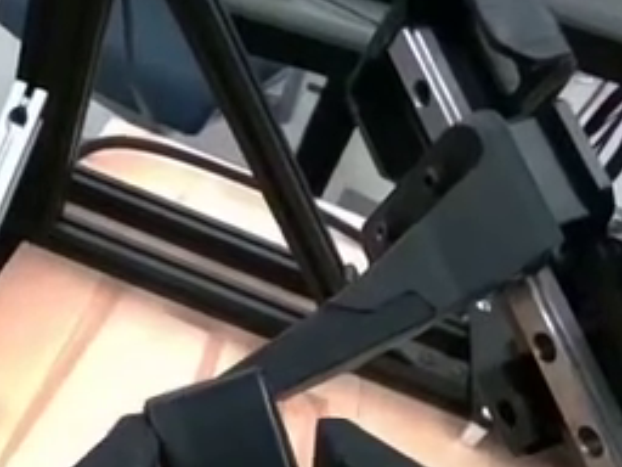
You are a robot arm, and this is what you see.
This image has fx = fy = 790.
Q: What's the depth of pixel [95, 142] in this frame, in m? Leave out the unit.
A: 0.581
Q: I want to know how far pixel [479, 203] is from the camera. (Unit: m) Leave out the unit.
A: 0.154
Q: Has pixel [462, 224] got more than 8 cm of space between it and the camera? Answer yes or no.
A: Yes
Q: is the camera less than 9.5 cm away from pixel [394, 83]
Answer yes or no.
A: No
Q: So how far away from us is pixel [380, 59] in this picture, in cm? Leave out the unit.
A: 20.2
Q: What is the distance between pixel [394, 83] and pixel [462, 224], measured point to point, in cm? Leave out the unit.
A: 6.0
